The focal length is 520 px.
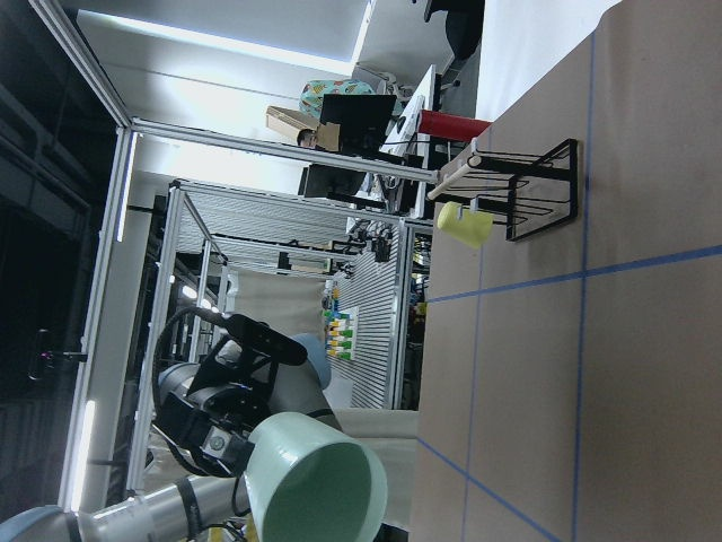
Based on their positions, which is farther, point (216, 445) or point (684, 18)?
point (684, 18)

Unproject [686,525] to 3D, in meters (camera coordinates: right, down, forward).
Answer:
(0.342, 0.269, 0.543)

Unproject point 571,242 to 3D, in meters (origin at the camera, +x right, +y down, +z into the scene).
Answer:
(0.334, -0.043, 0.828)

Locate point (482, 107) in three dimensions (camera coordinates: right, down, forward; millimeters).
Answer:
(352, -469, 1512)

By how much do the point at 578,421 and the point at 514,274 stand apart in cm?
33.4

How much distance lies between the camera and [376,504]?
326mm

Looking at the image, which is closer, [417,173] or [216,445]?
[216,445]

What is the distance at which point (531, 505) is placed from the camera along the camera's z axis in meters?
0.850

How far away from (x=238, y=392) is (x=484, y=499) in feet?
2.453

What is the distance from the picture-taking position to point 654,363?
2.028 feet

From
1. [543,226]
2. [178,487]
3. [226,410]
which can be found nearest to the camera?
[226,410]

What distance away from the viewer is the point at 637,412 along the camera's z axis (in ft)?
2.086

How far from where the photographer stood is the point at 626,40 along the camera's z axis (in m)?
0.745

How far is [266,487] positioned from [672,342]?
50.8 cm

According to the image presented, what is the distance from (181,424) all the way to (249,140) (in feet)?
4.195

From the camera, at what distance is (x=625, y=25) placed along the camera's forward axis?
753mm

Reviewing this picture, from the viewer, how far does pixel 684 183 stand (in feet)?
1.984

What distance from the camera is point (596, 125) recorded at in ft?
2.622

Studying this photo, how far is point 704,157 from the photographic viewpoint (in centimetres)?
57.9

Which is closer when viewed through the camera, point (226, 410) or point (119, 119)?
point (226, 410)

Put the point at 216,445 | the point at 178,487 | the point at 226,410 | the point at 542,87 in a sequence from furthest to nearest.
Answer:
the point at 542,87, the point at 178,487, the point at 226,410, the point at 216,445

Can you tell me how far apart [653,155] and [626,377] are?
0.286 meters

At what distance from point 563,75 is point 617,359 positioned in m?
0.518
